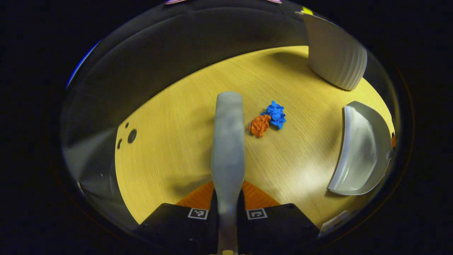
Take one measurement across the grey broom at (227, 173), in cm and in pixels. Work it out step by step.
Actual size ≈ 3.4 cm
Edges: (211, 173), (245, 173)
Size in pixels = 245 - 211 = 34 px
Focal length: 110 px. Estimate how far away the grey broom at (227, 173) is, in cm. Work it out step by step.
Distance = focal length · actual size / size in pixels = 110 · 3.4 / 34 = 11.0 cm
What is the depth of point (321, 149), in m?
0.137
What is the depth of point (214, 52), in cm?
27.3
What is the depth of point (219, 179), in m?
0.102
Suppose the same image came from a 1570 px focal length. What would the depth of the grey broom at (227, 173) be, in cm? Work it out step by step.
Distance = focal length · actual size / size in pixels = 1570 · 3.4 / 34 = 157.0 cm
